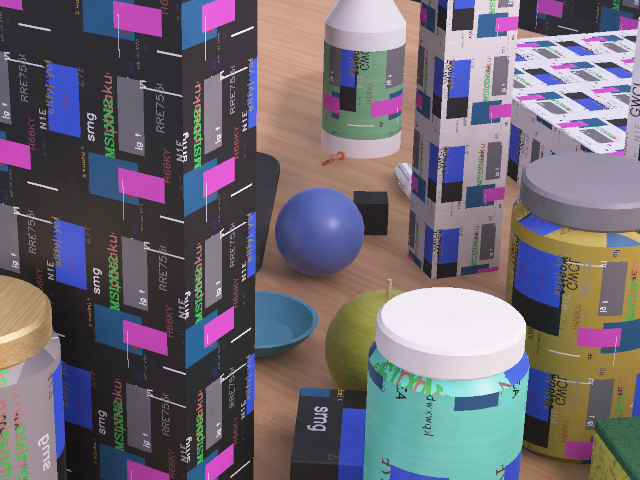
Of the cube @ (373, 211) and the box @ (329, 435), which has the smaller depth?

The box.

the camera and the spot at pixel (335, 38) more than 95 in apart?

No.

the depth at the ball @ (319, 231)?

36.3 in.

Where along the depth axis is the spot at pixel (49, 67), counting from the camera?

24.2 in.

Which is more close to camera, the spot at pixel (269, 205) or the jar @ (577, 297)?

The jar @ (577, 297).

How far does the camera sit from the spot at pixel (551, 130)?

41.6 in.

